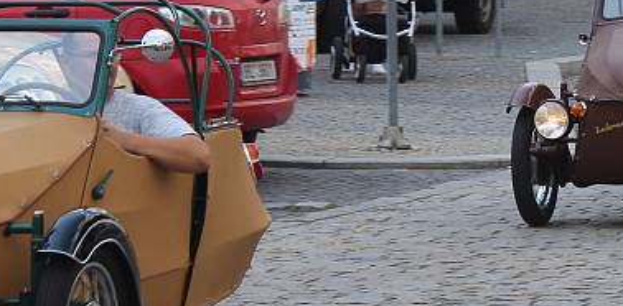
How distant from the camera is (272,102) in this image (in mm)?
14778

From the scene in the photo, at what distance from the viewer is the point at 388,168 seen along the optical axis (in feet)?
51.4

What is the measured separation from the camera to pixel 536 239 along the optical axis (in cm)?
1234

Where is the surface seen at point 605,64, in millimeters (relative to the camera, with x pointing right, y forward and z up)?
(1530, 12769, 459)

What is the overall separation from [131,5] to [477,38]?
1800 cm

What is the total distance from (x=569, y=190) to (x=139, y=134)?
6576mm

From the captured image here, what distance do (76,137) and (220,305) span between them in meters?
2.68

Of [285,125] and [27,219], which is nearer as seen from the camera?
[27,219]

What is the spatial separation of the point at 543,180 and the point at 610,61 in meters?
0.71

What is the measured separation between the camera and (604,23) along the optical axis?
13363 millimetres

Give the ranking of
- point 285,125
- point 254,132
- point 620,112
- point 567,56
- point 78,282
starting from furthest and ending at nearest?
1. point 567,56
2. point 285,125
3. point 254,132
4. point 620,112
5. point 78,282

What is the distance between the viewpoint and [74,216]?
297 inches

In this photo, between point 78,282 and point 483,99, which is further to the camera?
point 483,99

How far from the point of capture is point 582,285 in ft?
35.2

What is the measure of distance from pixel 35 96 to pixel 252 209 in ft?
3.86

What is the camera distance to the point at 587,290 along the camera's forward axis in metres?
10.6

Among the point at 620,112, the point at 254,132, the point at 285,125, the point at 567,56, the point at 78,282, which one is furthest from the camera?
the point at 567,56

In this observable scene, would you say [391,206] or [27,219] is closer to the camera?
[27,219]

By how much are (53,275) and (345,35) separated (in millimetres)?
14936

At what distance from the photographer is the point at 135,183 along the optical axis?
8106mm

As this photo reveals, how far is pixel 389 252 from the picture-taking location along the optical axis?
12.0 metres

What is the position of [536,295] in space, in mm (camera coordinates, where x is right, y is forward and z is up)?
(960, 10480, -609)

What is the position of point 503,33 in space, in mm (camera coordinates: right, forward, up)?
(2158, 27558, 1344)
